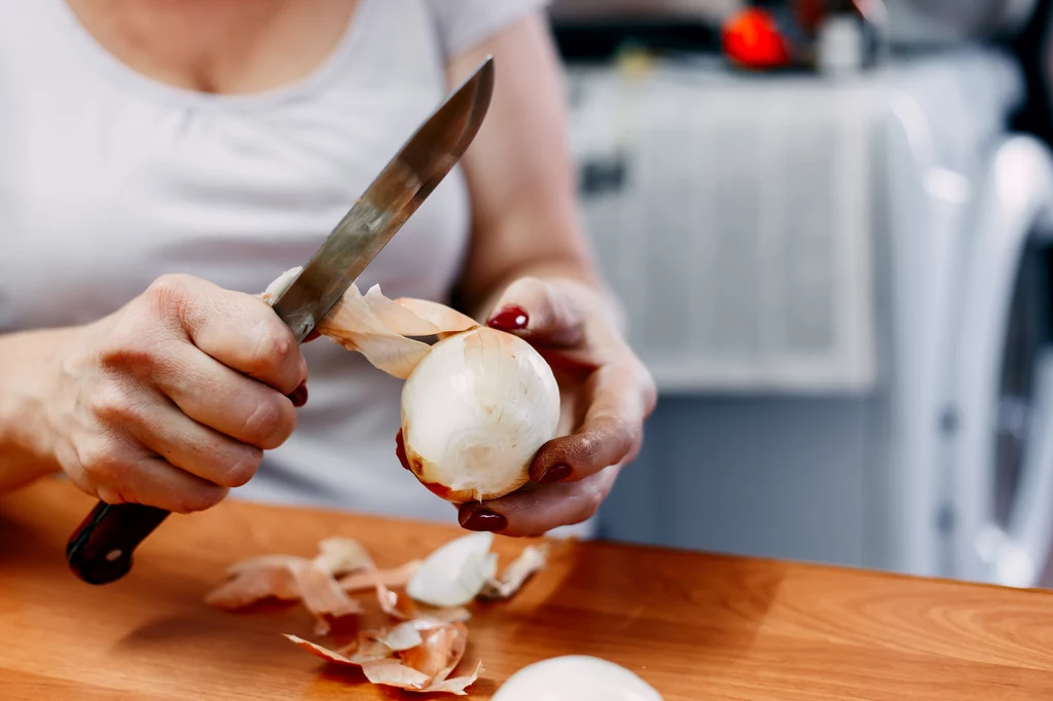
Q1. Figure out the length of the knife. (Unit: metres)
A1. 0.280 m

